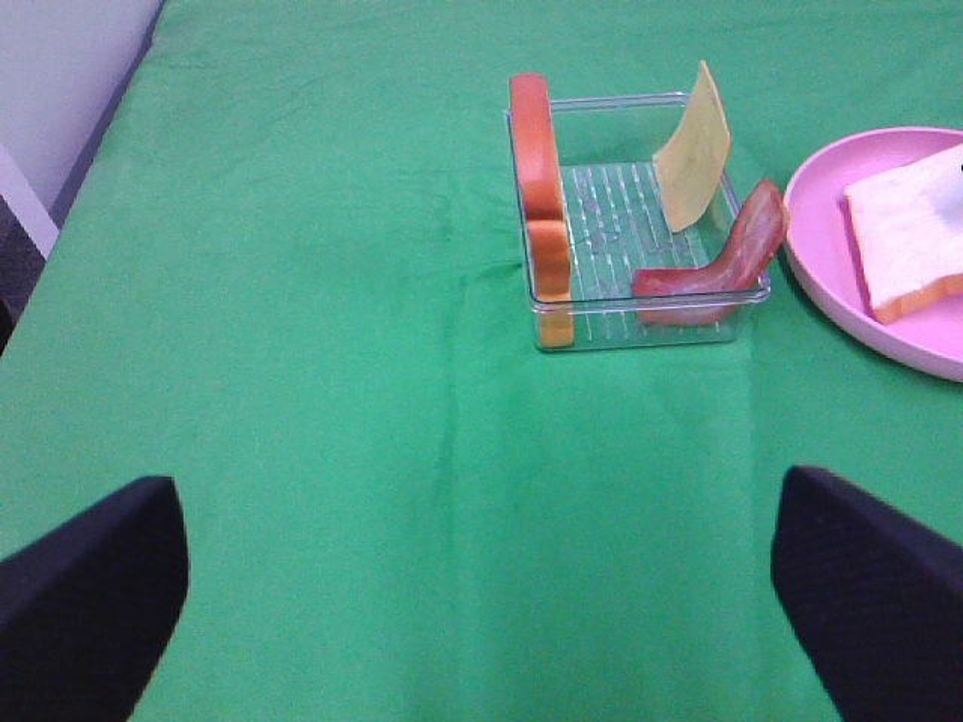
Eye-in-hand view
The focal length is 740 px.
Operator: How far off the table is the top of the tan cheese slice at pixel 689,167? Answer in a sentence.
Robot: Measured up from the table, the highest point of the tan cheese slice at pixel 689,167 is at 8 cm.
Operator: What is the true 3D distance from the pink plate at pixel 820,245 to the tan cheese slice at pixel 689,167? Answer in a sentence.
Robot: The tan cheese slice at pixel 689,167 lies at a distance from the pink plate at pixel 820,245 of about 10 cm.
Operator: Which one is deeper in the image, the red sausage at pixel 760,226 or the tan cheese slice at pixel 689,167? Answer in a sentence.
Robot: Of the tan cheese slice at pixel 689,167 and the red sausage at pixel 760,226, the camera is farther from the tan cheese slice.
